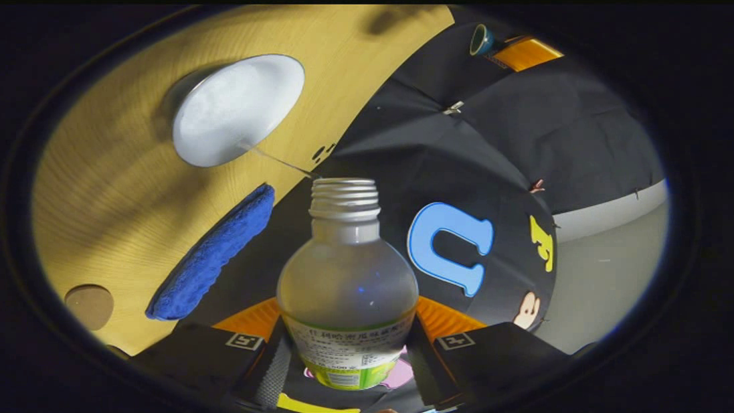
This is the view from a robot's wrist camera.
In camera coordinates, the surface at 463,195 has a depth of 0.50 meters.
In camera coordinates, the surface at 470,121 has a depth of 0.53 meters.
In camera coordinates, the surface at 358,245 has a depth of 0.09 meters.
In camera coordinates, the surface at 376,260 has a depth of 0.08 meters.
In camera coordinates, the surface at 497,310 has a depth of 0.49 meters.
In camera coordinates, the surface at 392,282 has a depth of 0.08 meters.
